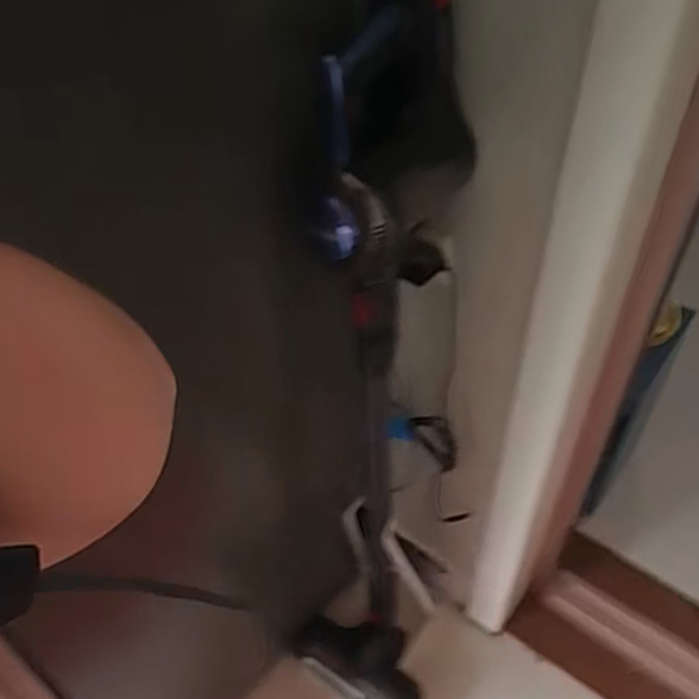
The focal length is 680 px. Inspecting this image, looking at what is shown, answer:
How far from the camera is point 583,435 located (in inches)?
41.32

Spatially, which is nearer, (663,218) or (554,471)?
(663,218)

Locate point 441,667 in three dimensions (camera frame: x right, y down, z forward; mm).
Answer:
(169, 584, 1256)

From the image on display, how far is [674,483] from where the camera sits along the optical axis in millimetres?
1586

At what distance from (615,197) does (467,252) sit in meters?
0.17

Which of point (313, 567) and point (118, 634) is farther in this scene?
point (313, 567)

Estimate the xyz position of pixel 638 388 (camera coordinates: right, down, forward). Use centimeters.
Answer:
(47.9, 6.4, 116.0)

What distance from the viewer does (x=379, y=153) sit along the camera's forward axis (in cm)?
69.0

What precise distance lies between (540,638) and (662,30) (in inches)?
43.45

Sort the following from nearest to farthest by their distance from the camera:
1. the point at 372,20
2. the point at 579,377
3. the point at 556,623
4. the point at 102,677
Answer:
the point at 372,20, the point at 579,377, the point at 102,677, the point at 556,623

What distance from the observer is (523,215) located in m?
0.79

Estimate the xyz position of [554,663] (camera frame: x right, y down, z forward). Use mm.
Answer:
(383, 589, 1293)

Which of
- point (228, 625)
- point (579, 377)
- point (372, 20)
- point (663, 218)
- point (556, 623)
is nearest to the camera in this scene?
point (372, 20)

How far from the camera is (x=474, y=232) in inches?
32.65

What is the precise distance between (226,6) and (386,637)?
3.522 feet

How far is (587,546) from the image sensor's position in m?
1.48

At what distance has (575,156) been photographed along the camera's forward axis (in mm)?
712

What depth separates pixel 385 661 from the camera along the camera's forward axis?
1.25 metres

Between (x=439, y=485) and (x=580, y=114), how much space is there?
620mm

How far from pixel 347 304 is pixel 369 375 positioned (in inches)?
6.33

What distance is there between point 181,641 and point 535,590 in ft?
2.23

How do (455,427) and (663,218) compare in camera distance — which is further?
(455,427)

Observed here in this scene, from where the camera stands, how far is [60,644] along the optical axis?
102.2cm
